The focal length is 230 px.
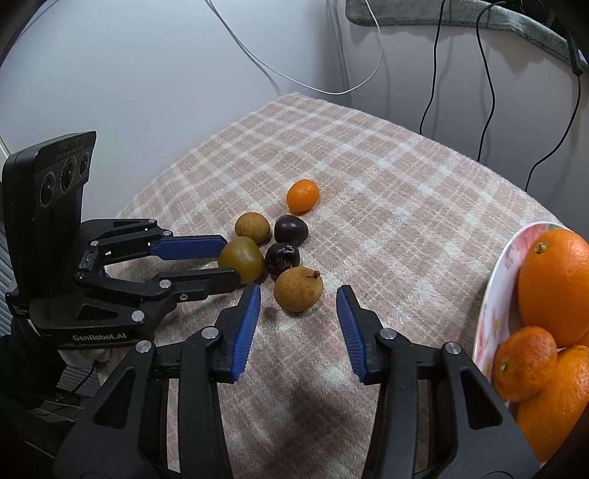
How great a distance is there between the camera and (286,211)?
19.5 cm

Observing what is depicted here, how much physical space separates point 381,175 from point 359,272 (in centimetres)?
9.7

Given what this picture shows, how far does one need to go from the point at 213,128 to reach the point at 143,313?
12.91 inches

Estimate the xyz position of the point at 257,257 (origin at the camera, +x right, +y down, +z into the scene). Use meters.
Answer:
(-0.027, 0.017, 0.152)

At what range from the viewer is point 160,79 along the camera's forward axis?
226 mm

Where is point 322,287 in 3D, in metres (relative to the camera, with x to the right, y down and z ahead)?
(0.016, 0.034, 0.136)

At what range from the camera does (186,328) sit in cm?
14.6

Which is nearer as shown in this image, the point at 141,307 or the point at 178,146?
the point at 141,307

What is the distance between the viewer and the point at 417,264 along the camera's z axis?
138mm

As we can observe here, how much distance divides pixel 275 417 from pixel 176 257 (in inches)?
5.19

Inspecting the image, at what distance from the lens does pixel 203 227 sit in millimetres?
204

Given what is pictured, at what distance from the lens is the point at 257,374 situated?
0.118 meters

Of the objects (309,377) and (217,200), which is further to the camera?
(217,200)

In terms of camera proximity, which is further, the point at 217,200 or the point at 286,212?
the point at 217,200

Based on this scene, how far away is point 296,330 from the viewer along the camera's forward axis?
13.3 centimetres

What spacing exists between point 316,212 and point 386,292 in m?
0.086

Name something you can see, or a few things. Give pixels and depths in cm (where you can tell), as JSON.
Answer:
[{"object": "tan stemmed fruit", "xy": [297, 289], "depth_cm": 12.6}, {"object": "floral plate", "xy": [495, 295]}]

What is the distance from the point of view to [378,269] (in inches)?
5.66
